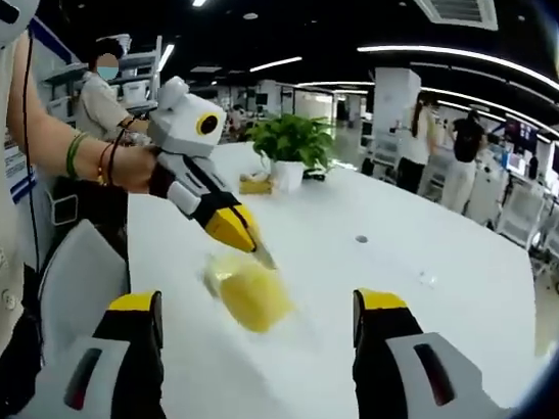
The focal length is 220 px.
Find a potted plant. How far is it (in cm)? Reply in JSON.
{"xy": [294, 141], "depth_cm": 80.9}
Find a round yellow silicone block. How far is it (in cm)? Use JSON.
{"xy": [253, 294], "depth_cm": 19.8}
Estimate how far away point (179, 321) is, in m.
0.335
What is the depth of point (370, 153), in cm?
335.7
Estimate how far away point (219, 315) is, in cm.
35.7
